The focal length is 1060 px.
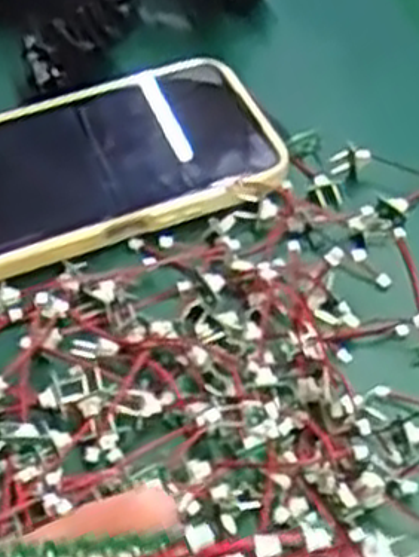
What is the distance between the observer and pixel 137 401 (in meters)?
0.36

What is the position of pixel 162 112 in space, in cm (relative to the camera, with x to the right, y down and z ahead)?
(-2.0, -6.9, 44.4)

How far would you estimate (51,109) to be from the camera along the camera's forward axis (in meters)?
0.46

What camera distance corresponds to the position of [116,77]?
1.525 feet

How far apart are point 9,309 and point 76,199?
54 mm

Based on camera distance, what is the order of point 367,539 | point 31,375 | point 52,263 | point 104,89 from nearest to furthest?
point 367,539
point 31,375
point 52,263
point 104,89

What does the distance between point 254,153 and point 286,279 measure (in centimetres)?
6.3

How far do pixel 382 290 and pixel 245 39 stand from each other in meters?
0.18

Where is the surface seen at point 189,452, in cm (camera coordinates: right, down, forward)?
(-0.7, 5.6, 34.1)

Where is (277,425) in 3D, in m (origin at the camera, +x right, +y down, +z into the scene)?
(0.022, 0.049, 0.349)

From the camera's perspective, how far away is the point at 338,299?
15.50 inches

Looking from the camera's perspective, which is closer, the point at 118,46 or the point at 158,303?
the point at 158,303

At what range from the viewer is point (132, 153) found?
1.410 feet

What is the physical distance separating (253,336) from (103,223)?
77 millimetres

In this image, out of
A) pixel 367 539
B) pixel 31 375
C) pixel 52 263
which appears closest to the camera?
pixel 367 539

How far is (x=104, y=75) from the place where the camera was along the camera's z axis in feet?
1.52

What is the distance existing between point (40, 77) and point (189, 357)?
0.530 feet

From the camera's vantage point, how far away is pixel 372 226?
417mm

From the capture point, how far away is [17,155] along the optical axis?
0.45 m

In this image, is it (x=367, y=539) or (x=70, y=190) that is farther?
(x=70, y=190)

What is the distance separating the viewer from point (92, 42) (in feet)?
1.56

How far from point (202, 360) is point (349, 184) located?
4.46 inches

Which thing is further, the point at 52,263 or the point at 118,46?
the point at 118,46
